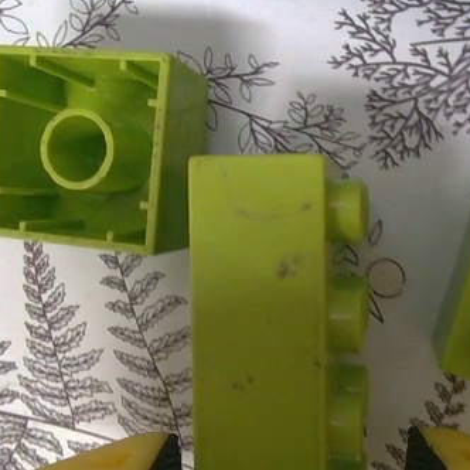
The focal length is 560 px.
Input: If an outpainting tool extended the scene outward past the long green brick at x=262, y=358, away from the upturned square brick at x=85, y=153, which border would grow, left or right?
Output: Right
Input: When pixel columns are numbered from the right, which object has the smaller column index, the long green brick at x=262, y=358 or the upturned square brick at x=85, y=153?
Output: The long green brick
